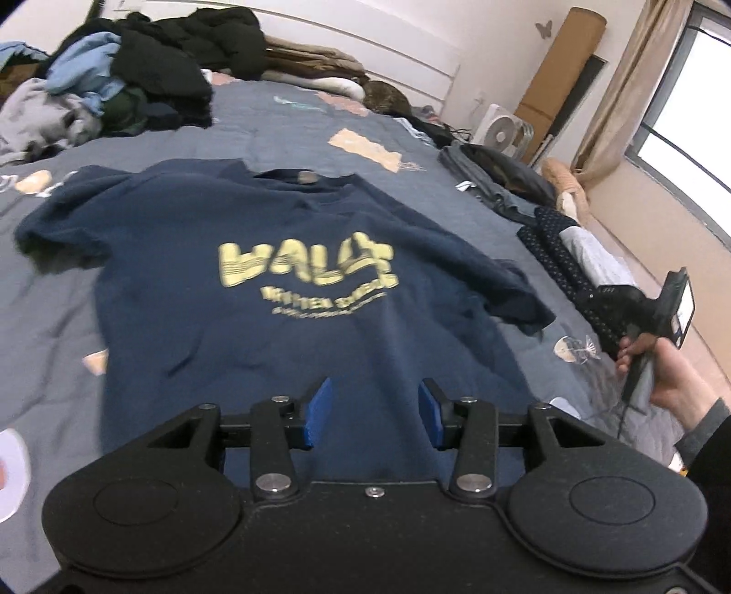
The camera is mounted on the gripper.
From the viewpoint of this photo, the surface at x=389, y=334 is 32.6 centimetres away.
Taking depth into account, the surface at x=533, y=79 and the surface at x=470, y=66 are 45.4 centimetres apart.
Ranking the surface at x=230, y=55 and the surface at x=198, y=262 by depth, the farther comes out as the surface at x=230, y=55.
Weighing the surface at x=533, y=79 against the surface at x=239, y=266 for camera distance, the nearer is the surface at x=239, y=266.
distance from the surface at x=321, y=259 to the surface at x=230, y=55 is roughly 115.4 centimetres
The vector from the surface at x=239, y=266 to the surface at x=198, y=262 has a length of 4.3 centimetres.
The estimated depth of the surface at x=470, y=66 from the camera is 163.8 centimetres.
